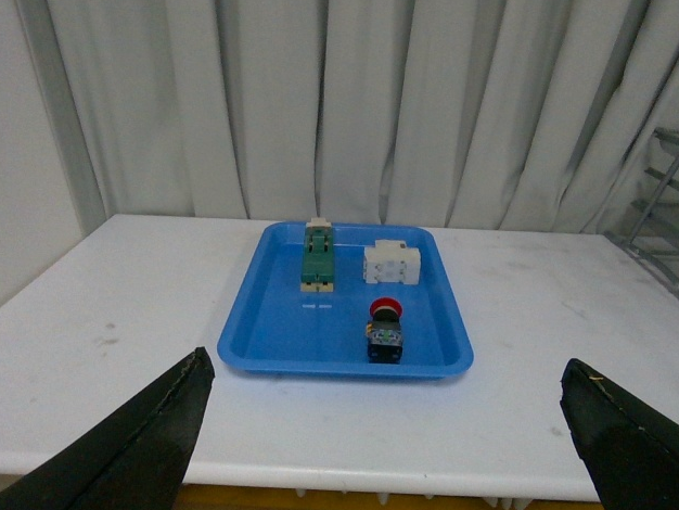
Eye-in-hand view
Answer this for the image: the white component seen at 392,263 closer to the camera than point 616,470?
No
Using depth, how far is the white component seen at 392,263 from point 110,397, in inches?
14.4 inches
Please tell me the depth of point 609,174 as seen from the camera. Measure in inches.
26.8 inches
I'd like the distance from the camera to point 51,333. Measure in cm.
49.8 centimeters
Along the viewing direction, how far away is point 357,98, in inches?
25.0 inches
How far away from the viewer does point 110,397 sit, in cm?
42.1 centimeters
